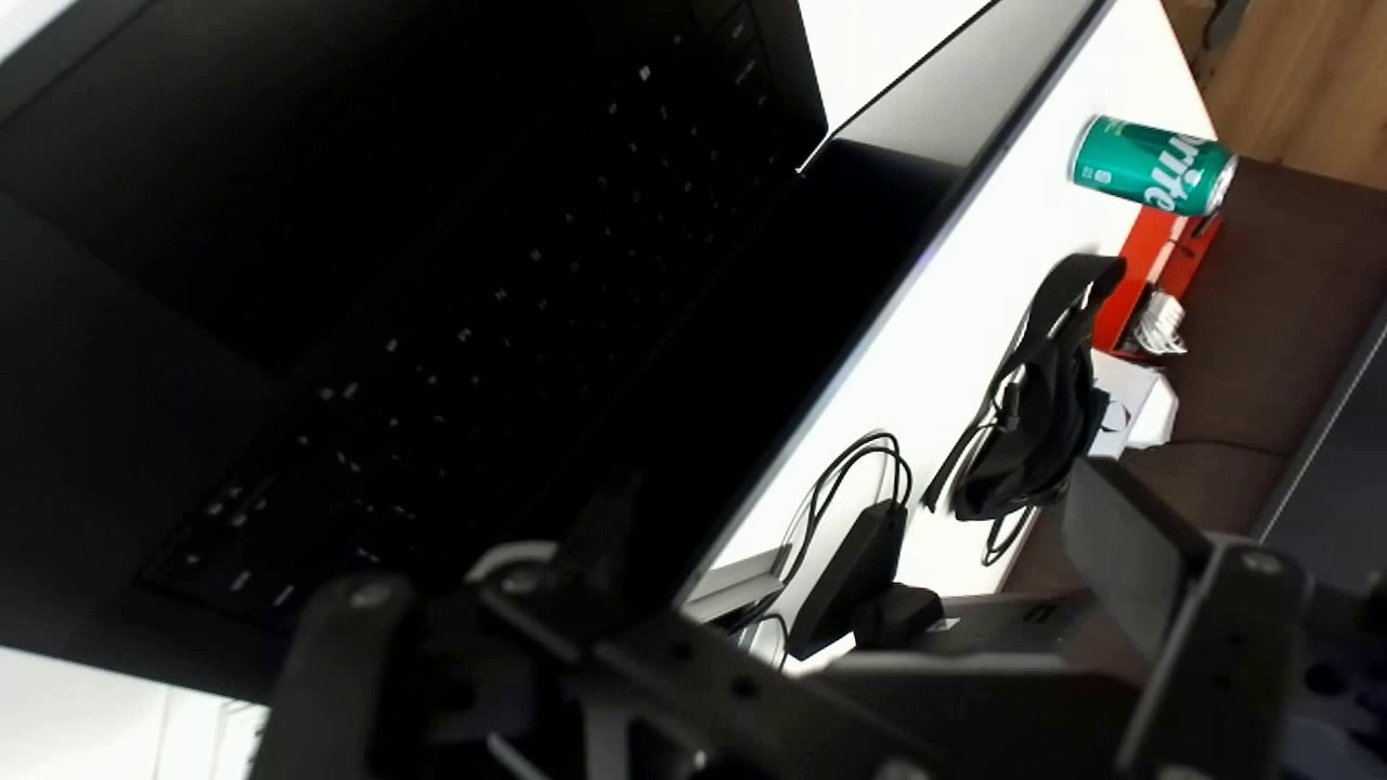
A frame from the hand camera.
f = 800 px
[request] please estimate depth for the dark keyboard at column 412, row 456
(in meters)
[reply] About 0.286 m.
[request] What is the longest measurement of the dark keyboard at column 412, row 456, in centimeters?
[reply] Probably 28.6 cm.
